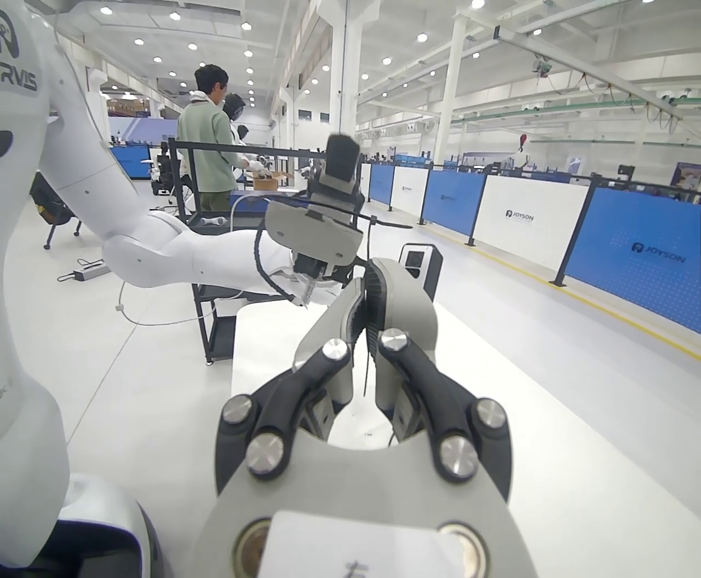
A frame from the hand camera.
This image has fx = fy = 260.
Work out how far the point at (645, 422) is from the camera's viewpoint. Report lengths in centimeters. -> 127 centimeters.
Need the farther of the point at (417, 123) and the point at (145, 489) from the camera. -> The point at (417, 123).
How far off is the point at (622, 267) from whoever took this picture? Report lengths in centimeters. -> 232 centimeters.
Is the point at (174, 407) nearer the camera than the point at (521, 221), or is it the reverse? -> The point at (174, 407).
